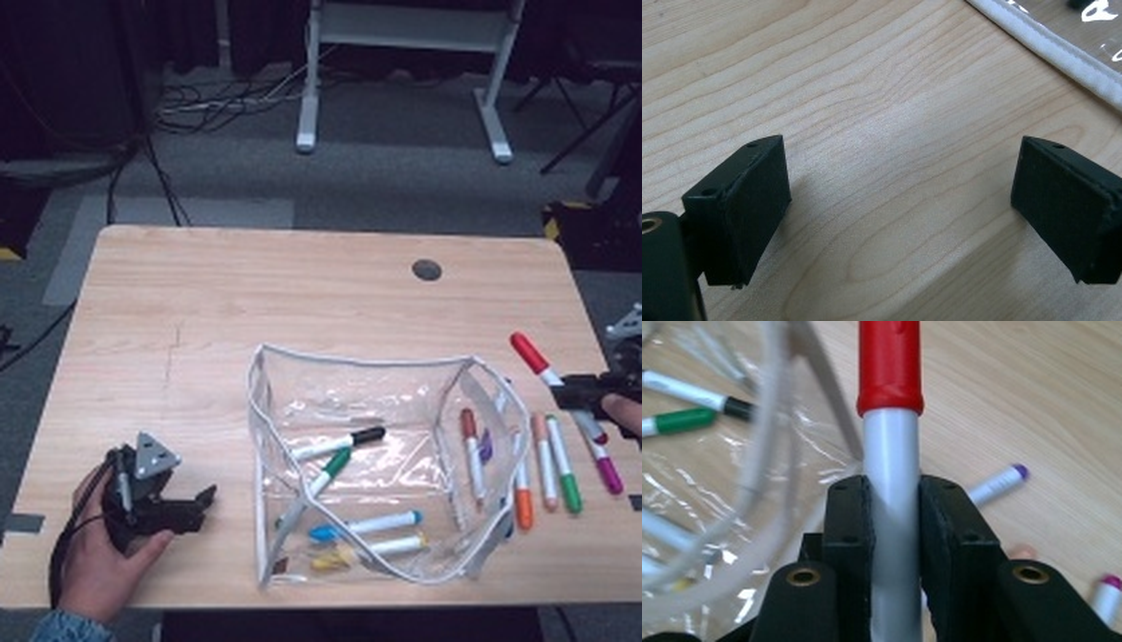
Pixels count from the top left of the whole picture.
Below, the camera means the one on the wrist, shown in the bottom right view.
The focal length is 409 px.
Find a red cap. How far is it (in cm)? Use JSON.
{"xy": [890, 340], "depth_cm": 11.0}
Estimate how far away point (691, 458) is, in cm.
33.5
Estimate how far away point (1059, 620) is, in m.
0.061
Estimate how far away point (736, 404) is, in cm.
33.6
